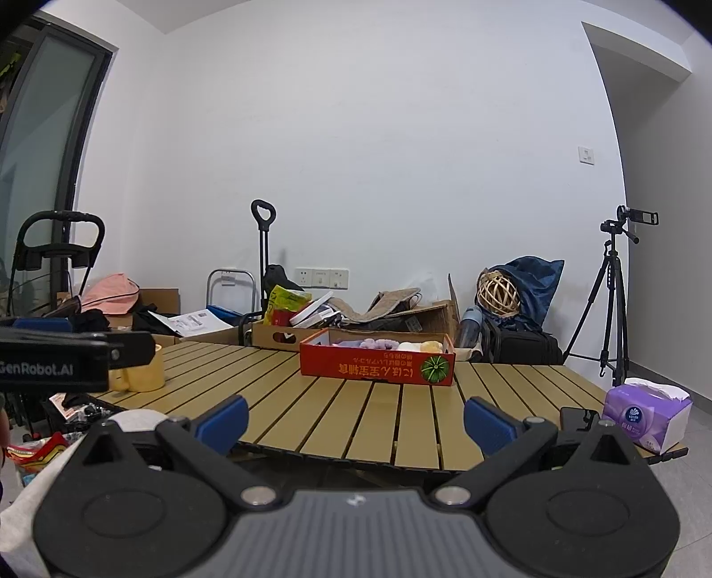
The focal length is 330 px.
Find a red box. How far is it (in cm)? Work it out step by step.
Pixel: (391, 366)
Edge pixels: (300, 353), (455, 360)
Size in the image = sqrt((455 - 300)^2 + (360 - 353)^2) = 155 px
Real size ≈ 32.9 cm
Distance = focal length * real size / size in the image = 330 * 32.9 / 155 = 70.0 cm
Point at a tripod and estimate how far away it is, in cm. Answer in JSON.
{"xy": [609, 270], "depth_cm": 100.4}
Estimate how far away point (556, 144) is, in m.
1.224
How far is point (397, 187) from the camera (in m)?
1.414
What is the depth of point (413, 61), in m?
1.307
